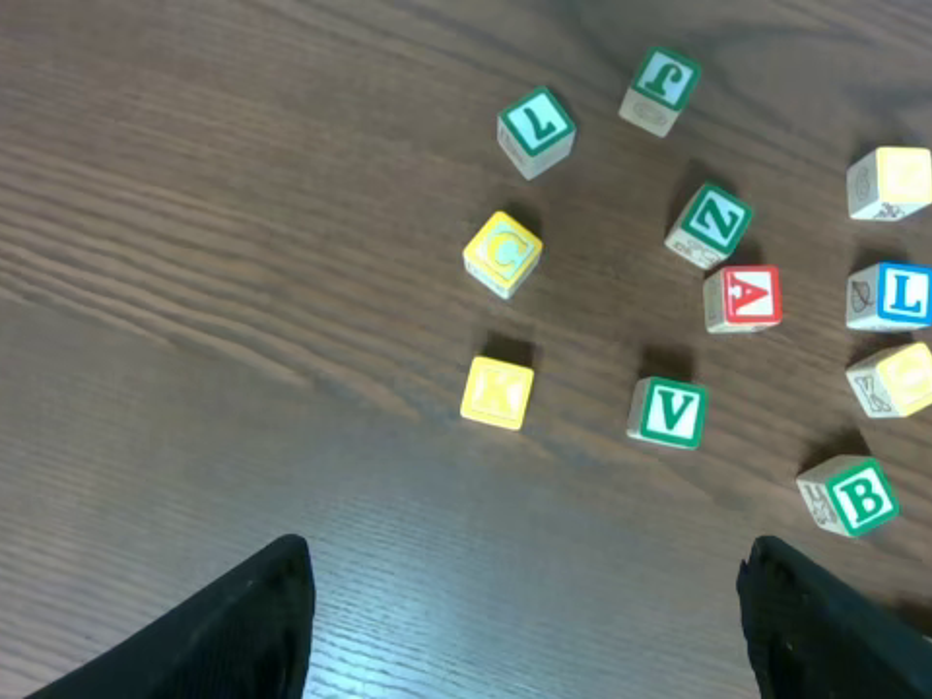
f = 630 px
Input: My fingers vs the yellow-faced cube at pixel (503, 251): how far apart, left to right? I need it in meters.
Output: left by 0.010 m
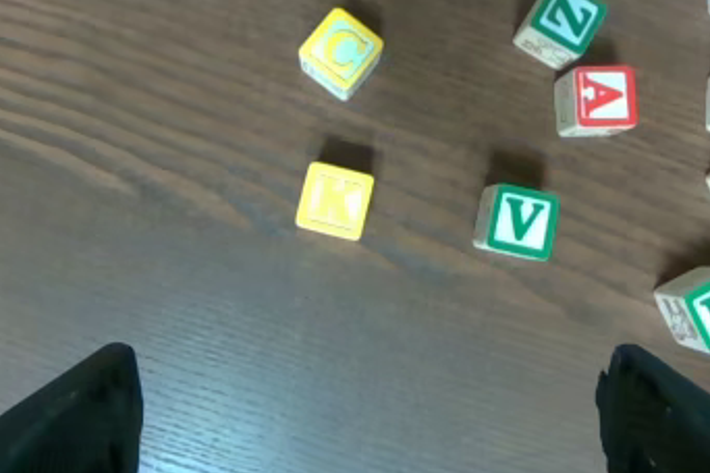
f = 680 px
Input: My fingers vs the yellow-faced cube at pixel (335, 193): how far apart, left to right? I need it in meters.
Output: left by 0.014 m
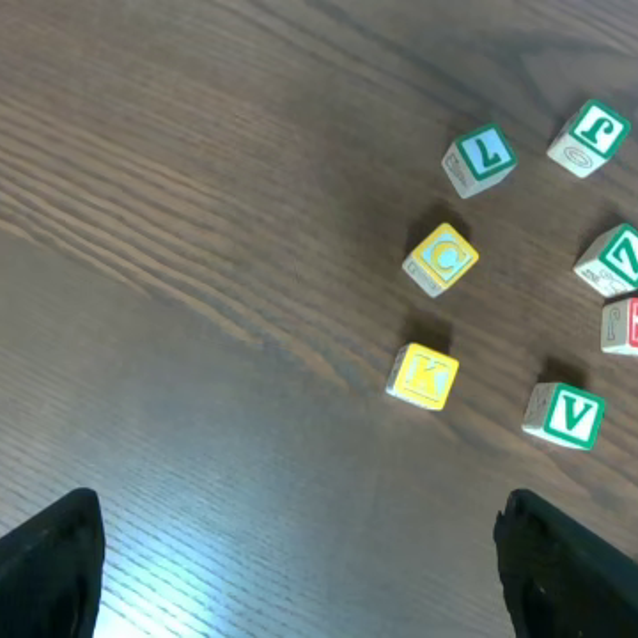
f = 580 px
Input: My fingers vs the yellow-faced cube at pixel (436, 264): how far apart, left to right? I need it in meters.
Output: right by 0.081 m
